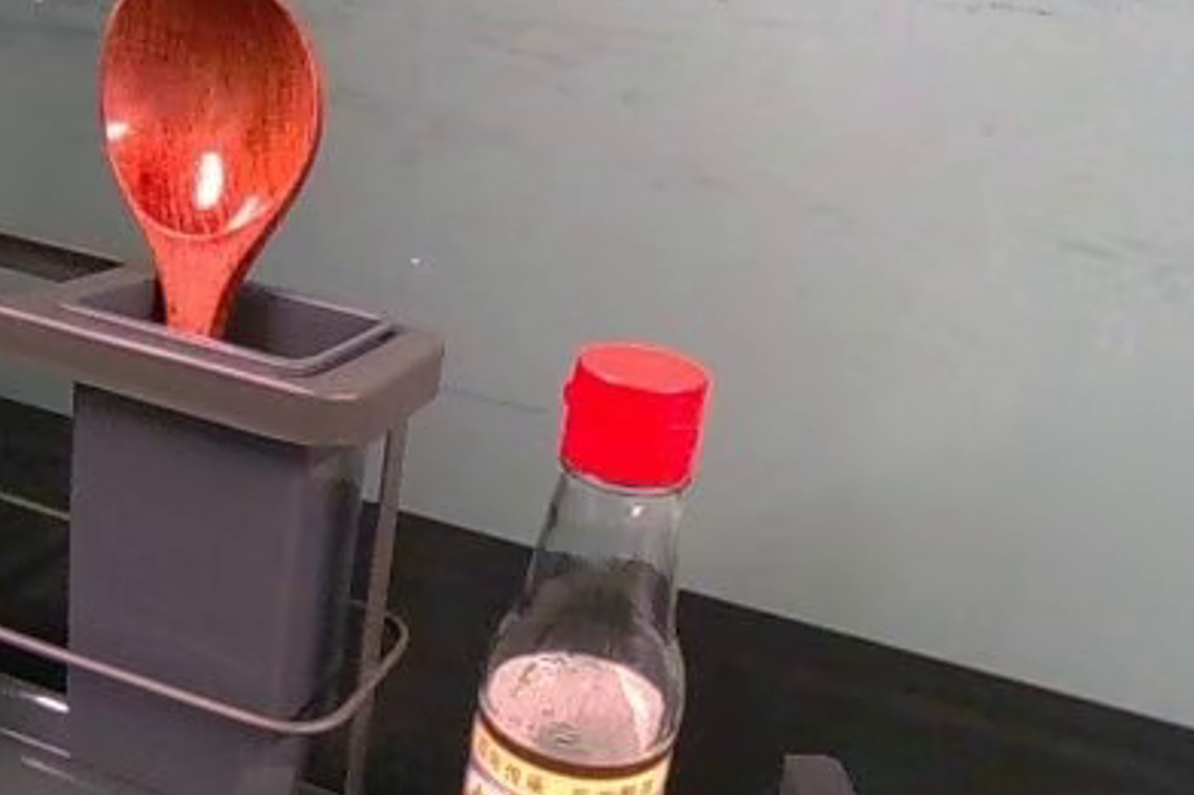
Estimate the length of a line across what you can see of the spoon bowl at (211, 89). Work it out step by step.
Real size ≈ 5.3 cm
Opposite edges: (108, 147), (315, 147)
Size in pixels = 315 - 108 = 207 px
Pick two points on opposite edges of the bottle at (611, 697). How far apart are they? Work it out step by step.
Real size ≈ 4.4 cm
Opposite edges: (485, 669), (681, 713)
Size in pixels = sqrt((681 - 485)^2 + (713 - 669)^2) = 201 px
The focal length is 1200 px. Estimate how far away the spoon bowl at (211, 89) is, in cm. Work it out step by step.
Distance from the camera = focal length * real size / size in pixels = 1200 * 5.3 / 207 = 30.7 cm
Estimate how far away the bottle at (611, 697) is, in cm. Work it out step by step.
Distance from the camera = focal length * real size / size in pixels = 1200 * 4.4 / 201 = 26.3 cm
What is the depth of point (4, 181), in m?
0.953
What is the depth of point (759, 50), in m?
0.746
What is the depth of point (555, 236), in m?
0.820
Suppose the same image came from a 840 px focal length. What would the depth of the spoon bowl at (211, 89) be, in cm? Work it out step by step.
Distance from the camera = focal length * real size / size in pixels = 840 * 5.3 / 207 = 21.5 cm
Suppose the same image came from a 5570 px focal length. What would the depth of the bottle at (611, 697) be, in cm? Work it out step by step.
Distance from the camera = focal length * real size / size in pixels = 5570 * 4.4 / 201 = 121.9 cm
